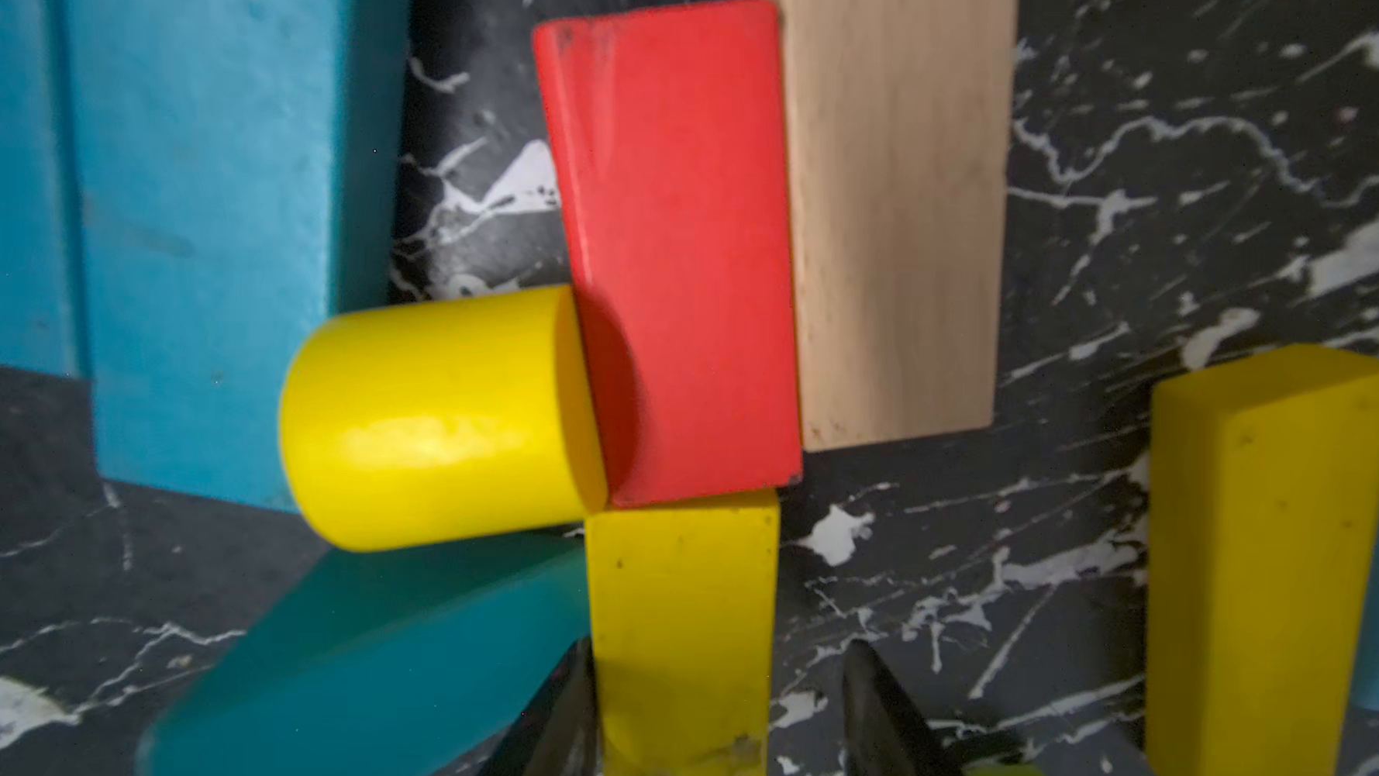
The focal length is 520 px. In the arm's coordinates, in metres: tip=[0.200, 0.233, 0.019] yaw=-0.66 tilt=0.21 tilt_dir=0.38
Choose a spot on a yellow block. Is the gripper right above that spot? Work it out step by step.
Yellow block: at (679, 560)
Spot straight below the gripper: (725, 668)
Error right in the picture ≈ -0.008 m
Error up in the picture ≈ 0.027 m
Picture right, in the arm's axes = (cos(yaw), sin(yaw)) = (cos(-0.66), sin(-0.66)) = (0.790, -0.613)
Picture up, in the arm's axes = (-sin(yaw), cos(yaw)) = (0.613, 0.790)
Move = error right * picture right + error up * picture up = -0.008 * (0.790, -0.613) + 0.027 * (0.613, 0.790) = (0.010, 0.026) m
Goal = tip + move = (0.200, 0.233) + (0.010, 0.026) = (0.210, 0.259) m
Length of the move = sqrt(0.010^2 + 0.026^2) = 0.028 m
Lined up (within 0.02 m)? 0.028 >= 0.02, so no
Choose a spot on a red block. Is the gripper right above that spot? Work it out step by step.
Red block: at (659, 81)
Spot straight below the gripper: (725, 668)
Error right in the picture ≈ -0.009 m
Error up in the picture ≈ 0.088 m
Picture right, in the arm's axes = (cos(yaw), sin(yaw)) = (cos(-0.66), sin(-0.66)) = (0.790, -0.613)
Picture up, in the arm's axes = (-sin(yaw), cos(yaw)) = (0.613, 0.790)
Move = error right * picture right + error up * picture up = -0.009 * (0.790, -0.613) + 0.088 * (0.613, 0.790) = (0.047, 0.075) m
Goal = tip + move = (0.200, 0.233) + (0.047, 0.075) = (0.247, 0.308) m
Length of the move = sqrt(0.047^2 + 0.075^2) = 0.089 m
Lined up (within 0.02 m)? 0.089 >= 0.02, so no
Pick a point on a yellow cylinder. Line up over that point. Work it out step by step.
Yellow cylinder: at (436, 411)
Spot straight below the gripper: (725, 668)
Error right in the picture ≈ -0.034 m
Error up in the picture ≈ 0.054 m
Picture right, in the arm's axes = (cos(yaw), sin(yaw)) = (cos(-0.66), sin(-0.66)) = (0.790, -0.613)
Picture up, in the arm's axes = (-sin(yaw), cos(yaw)) = (0.613, 0.790)
Move = error right * picture right + error up * picture up = -0.034 * (0.790, -0.613) + 0.054 * (0.613, 0.790) = (0.006, 0.064) m
Goal = tip + move = (0.200, 0.233) + (0.006, 0.064) = (0.206, 0.297) m
Length of the move = sqrt(0.006^2 + 0.064^2) = 0.064 m
Already lined up (within 0.02 m)? 0.064 >= 0.02, so no
